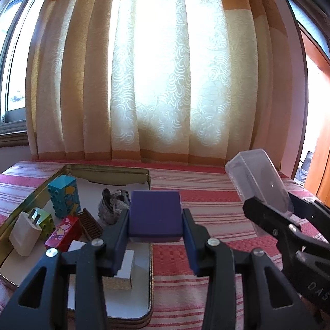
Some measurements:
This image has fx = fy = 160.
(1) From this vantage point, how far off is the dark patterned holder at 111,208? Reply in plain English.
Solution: Its depth is about 18.1 centimeters.
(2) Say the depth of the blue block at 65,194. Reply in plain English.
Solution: Looks like 18.7 centimeters.
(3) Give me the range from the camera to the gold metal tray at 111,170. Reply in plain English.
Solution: Looks like 32.2 centimeters.
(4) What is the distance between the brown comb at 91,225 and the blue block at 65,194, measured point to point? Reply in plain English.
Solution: I get 5.9 centimeters.
